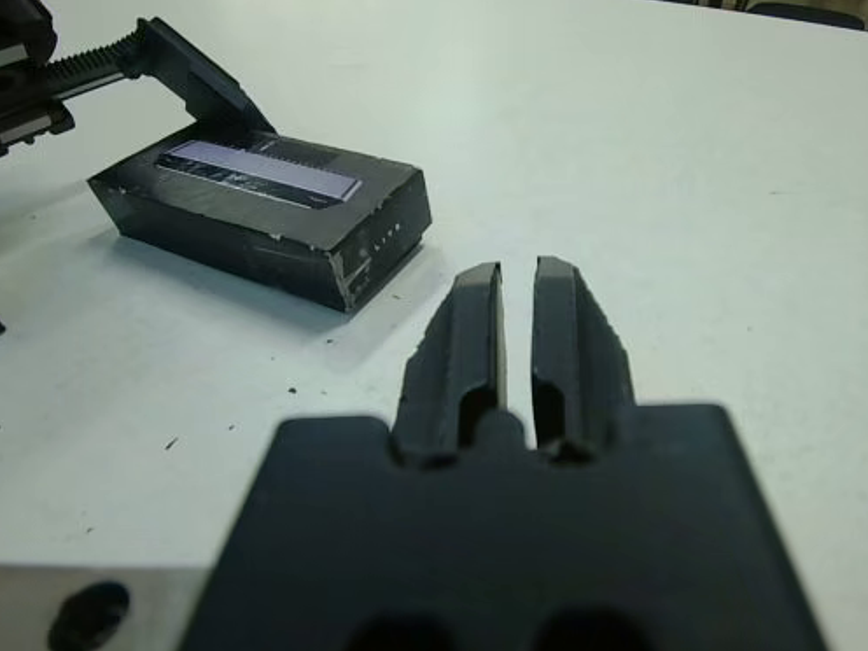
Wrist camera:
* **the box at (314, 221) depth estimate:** 169 mm
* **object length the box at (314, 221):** 121 mm
